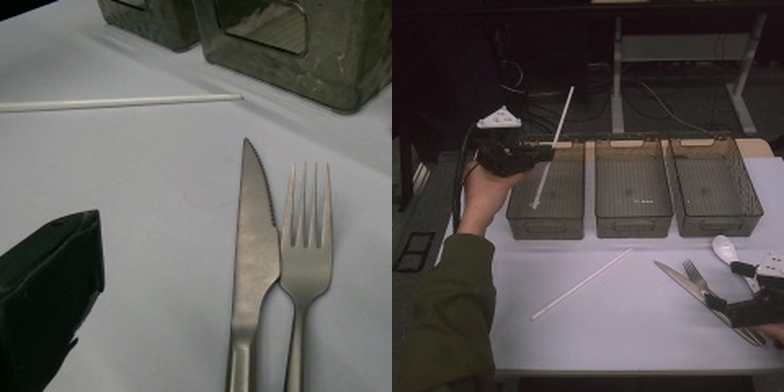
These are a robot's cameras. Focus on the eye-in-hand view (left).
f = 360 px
depth of the spot at (267, 121)	22.8 centimeters
the fork at pixel (306, 252) depth estimate	15.6 centimeters
the fork at pixel (306, 252) to the knife at pixel (252, 245) straight line	2.5 centimeters
greater camera distance (the spot at (299, 151), the knife at pixel (252, 245))	The spot at (299, 151)
3D distance between the spot at (198, 267) and the spot at (219, 159)	7.4 centimeters
range to the spot at (198, 267)	16.6 centimeters
